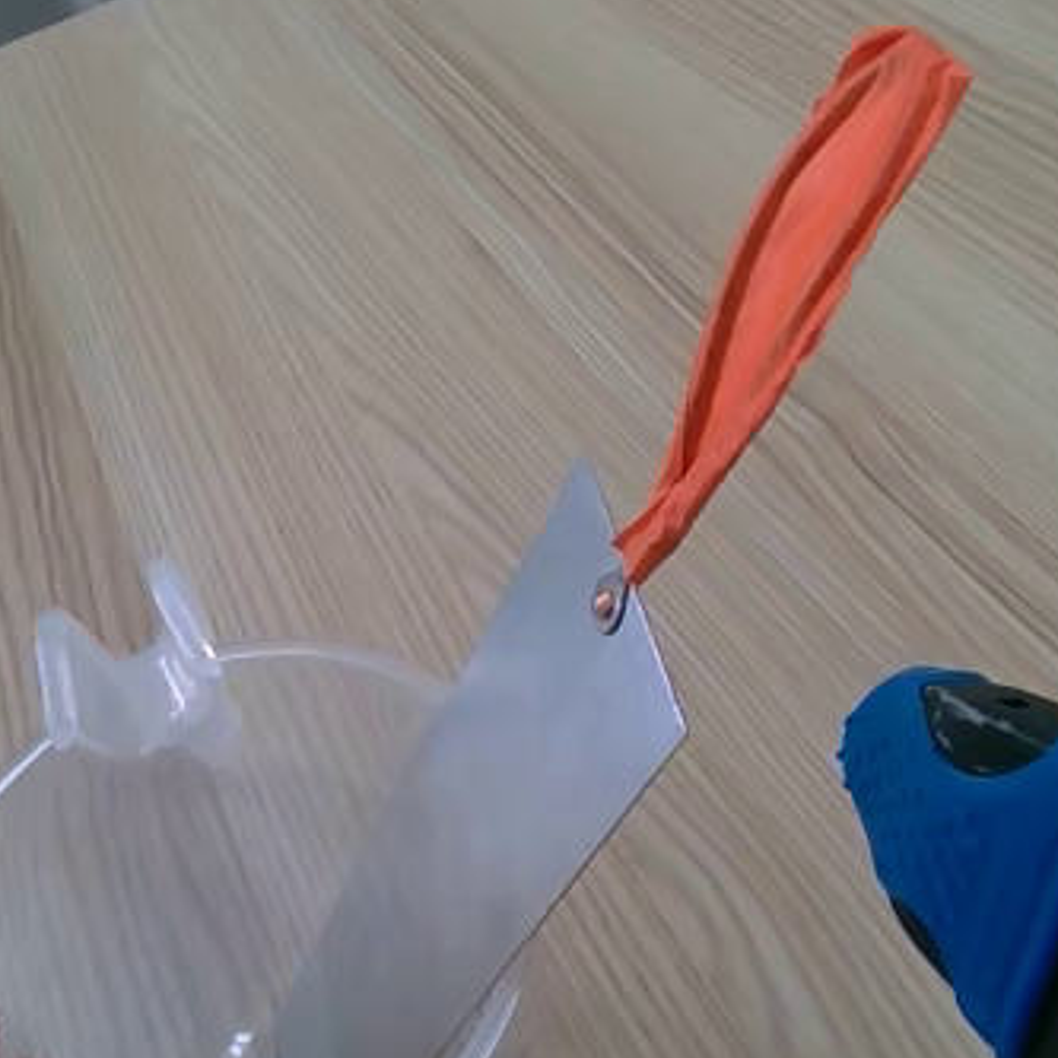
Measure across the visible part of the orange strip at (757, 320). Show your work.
Physical size ≈ 5.8 cm
Edges: (621, 553), (925, 35)
Size in pixels = √((925 − 621)² + (553 − 35)²) = 601 px
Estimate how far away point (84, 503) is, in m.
0.377
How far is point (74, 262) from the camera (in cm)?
46.6
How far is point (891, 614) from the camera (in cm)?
28.9
